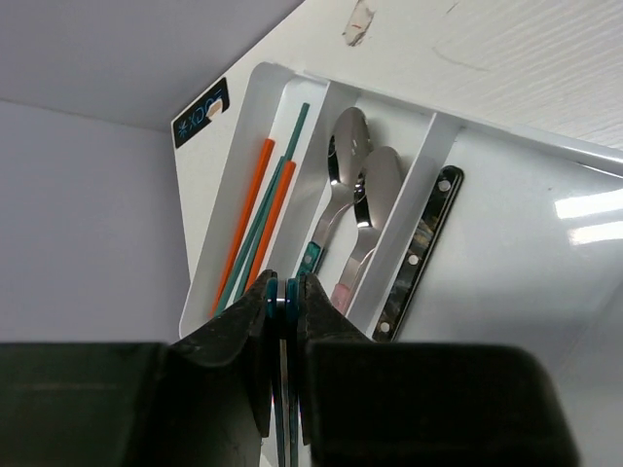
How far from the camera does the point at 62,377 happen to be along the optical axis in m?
0.032

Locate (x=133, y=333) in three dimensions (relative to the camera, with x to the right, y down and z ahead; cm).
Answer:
(-18.2, 10.2, 40.5)

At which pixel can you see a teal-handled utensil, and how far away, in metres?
(280,326), 0.118 metres

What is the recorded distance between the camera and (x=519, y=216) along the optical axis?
193mm

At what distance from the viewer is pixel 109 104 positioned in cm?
40.6

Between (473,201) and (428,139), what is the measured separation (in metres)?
0.043

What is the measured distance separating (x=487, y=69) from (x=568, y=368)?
16.0 cm

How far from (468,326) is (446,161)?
9.4 centimetres

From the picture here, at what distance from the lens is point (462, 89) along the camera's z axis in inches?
8.54

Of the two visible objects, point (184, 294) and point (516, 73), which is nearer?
point (516, 73)

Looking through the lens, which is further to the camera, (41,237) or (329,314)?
(41,237)

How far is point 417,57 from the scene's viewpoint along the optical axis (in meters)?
0.237

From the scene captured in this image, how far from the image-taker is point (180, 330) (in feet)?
1.195

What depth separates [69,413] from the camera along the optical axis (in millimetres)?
30

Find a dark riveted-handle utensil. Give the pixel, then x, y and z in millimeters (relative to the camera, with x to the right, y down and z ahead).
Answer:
[420, 254], at (68, 10, 223)

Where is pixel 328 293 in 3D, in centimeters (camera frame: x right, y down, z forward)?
(1.8, 4.1, 28.0)

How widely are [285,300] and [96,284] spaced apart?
1.125 ft

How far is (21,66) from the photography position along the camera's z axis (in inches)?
13.03

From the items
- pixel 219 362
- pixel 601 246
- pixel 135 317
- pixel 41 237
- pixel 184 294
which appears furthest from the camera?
pixel 184 294
